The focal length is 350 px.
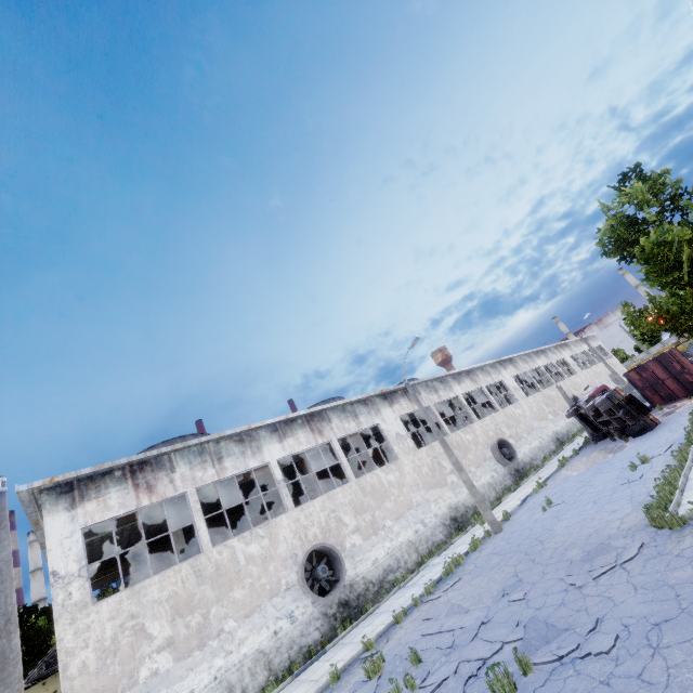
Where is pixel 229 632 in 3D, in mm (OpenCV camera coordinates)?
(-4453, 10855, 13133)

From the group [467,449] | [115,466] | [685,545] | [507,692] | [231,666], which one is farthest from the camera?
[467,449]

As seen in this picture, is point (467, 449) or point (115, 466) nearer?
point (115, 466)

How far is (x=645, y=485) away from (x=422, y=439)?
39.3 m

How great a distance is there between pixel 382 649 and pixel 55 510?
41.3 ft

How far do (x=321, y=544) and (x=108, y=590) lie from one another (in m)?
28.5

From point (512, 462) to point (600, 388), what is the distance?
864 centimetres

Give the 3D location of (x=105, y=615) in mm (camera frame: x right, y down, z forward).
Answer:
(-8241, 9203, 11852)

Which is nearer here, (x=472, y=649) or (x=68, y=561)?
(x=472, y=649)

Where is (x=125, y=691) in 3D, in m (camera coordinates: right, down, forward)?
(-7.07, 11.01, 11.06)

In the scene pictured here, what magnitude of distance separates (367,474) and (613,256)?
1586 cm

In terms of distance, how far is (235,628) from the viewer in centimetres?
1330

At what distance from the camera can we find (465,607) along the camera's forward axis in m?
10.7

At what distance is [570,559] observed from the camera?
996 cm

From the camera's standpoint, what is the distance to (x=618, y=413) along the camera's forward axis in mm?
20812

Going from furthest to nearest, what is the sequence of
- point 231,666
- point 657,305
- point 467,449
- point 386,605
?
point 467,449
point 386,605
point 231,666
point 657,305

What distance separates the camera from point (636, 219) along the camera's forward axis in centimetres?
1261

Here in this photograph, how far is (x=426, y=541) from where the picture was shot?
19.6 metres

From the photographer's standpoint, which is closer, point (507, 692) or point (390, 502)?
point (507, 692)

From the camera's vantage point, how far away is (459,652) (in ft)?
27.6

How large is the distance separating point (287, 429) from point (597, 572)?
48.0 ft

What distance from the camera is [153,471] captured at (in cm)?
1513

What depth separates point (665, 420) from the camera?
20297mm
